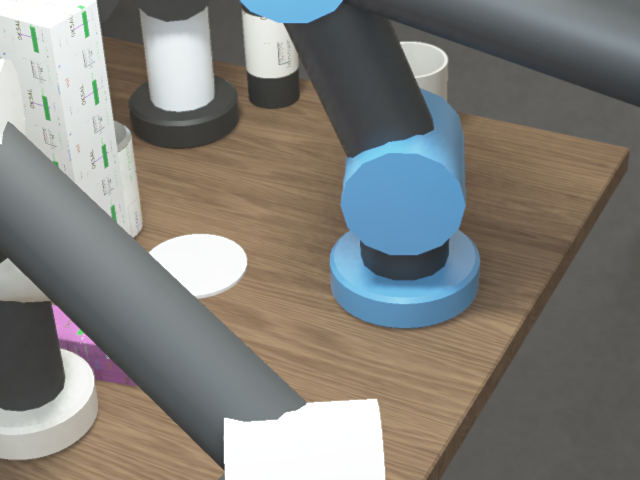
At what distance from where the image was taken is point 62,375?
1097mm

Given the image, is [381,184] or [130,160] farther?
[130,160]

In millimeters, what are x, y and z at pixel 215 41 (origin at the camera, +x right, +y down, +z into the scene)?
(-250, -475, 3221)

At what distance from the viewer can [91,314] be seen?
0.819 meters

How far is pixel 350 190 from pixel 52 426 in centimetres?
31.2

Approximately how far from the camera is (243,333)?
1207 millimetres

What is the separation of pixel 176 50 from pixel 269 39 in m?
0.115

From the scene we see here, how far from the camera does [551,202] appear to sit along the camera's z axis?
53.68 inches

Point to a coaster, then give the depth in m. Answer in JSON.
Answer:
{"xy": [203, 263], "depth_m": 1.291}

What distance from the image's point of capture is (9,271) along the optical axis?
990mm

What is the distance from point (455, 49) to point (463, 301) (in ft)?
6.578

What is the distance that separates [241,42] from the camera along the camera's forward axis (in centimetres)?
321.2

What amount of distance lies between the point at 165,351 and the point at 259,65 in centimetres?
76.0

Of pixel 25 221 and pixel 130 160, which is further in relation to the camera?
pixel 130 160

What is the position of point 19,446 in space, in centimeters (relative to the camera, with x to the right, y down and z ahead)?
(-23.9, 16.4, 107.0)

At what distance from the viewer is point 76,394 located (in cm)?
109.4

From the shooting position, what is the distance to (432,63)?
1463 millimetres

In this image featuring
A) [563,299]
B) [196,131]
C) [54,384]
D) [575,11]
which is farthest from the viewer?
[563,299]
